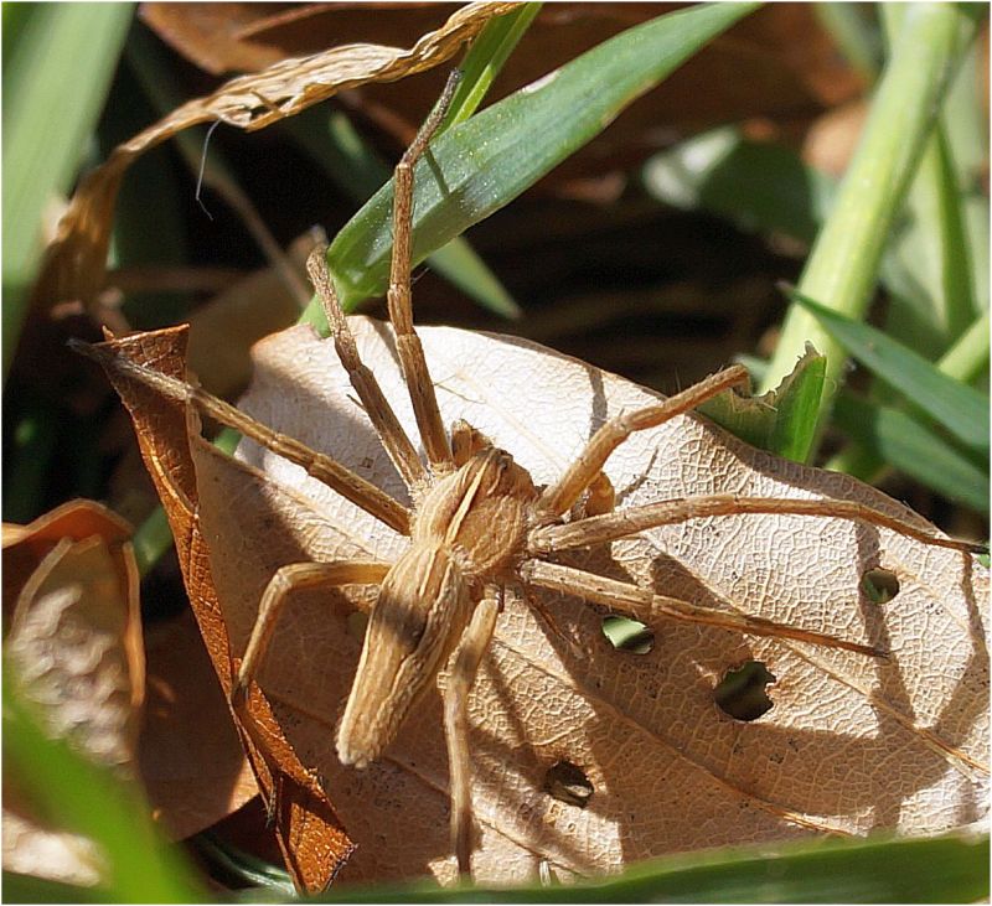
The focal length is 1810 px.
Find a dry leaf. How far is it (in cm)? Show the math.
Location: (589, 684)
Edges: (205, 517), (986, 746)
Span in pixels = sqrt((986 - 205)^2 + (746 - 517)^2) = 814 px
True span: about 2.8 cm
Distance from the camera = focal length * true span / span in pixels = 1810 * 2.8 / 814 = 6.2 cm
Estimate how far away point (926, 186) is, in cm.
8.4
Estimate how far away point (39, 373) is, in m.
0.078
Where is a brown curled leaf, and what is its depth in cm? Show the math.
Location: (179, 500)
Edges: (134, 336), (323, 886)
Span in pixels = sqrt((323 - 134)^2 + (886 - 336)^2) = 582 px
True span: about 2.0 cm
Distance from the camera = focal length * true span / span in pixels = 1810 * 2.0 / 582 = 6.2 cm
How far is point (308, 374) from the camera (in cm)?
6.8
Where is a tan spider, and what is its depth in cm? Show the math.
Location: (474, 528)
Edges: (83, 348), (976, 547)
Span in pixels = sqrt((976 - 83)^2 + (547 - 348)^2) = 915 px
True span: about 3.3 cm
Distance from the camera = focal length * true span / span in pixels = 1810 * 3.3 / 915 = 6.5 cm
